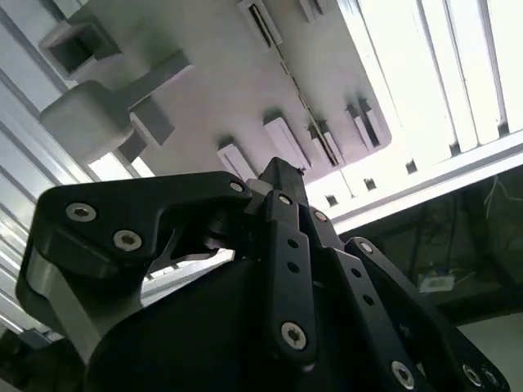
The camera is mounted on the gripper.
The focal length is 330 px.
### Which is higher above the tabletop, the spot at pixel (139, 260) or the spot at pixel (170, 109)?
The spot at pixel (139, 260)

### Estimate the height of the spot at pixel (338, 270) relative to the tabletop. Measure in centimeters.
20.1 cm

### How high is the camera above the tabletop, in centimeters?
26.9 cm

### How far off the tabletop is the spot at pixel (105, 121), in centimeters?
13.6 cm

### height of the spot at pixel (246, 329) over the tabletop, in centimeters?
22.6 cm

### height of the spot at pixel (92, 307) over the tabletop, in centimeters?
22.5 cm

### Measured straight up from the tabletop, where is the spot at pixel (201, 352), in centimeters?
23.4 cm

